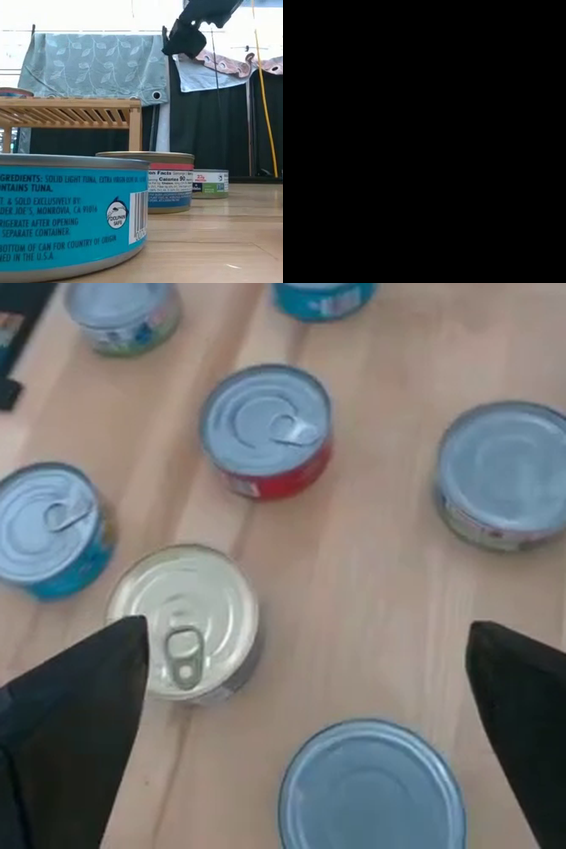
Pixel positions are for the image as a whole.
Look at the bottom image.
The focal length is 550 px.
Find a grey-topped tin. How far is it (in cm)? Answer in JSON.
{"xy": [371, 785], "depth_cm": 25.3}
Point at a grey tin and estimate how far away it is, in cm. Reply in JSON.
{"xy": [516, 468], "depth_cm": 30.5}
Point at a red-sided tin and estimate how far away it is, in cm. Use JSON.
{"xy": [265, 428], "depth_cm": 34.2}
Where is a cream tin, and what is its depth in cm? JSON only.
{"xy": [180, 621], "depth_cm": 29.0}
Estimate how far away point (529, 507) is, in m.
0.295
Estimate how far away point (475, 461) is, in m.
0.311
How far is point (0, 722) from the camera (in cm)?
6.3
